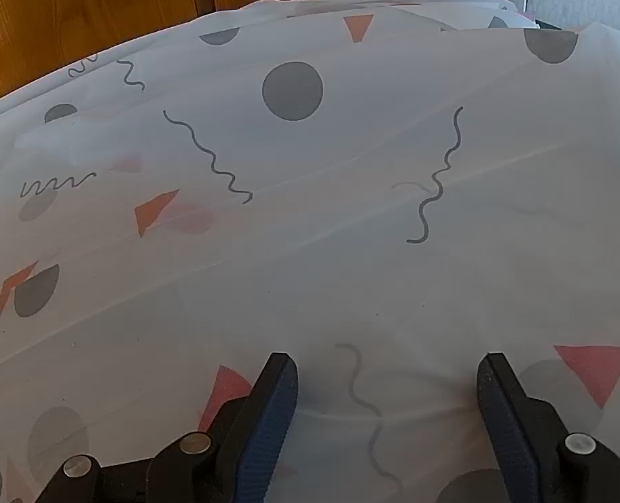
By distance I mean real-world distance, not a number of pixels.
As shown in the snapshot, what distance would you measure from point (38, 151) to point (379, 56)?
24.0 cm

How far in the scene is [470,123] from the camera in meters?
0.187

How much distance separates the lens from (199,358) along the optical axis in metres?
0.133

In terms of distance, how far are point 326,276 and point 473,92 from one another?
0.386 feet

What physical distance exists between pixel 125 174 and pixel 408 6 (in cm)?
24.9

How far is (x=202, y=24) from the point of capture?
351mm

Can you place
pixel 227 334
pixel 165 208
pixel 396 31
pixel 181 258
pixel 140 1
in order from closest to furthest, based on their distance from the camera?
pixel 227 334, pixel 181 258, pixel 165 208, pixel 396 31, pixel 140 1

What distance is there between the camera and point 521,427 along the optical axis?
0.074 meters

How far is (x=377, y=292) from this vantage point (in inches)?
5.55

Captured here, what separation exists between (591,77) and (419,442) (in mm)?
189

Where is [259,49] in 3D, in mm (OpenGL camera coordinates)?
(-40, 139, -267)

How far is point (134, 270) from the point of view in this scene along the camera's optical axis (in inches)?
6.50

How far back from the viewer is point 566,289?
0.128m

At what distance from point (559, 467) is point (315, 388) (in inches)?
2.92

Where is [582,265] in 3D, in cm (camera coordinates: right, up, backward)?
(10.2, -0.6, -13.3)

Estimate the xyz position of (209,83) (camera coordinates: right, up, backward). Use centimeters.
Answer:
(-5.7, 9.0, -21.2)

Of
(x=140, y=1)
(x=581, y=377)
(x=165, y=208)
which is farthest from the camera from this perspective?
(x=140, y=1)

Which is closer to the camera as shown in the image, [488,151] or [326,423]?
[326,423]

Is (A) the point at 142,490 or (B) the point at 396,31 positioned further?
(B) the point at 396,31

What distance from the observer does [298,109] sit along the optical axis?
201mm

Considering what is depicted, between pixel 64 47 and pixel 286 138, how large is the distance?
12.16 inches

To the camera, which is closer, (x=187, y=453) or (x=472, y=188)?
(x=187, y=453)

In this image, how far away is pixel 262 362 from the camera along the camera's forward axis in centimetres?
12.9
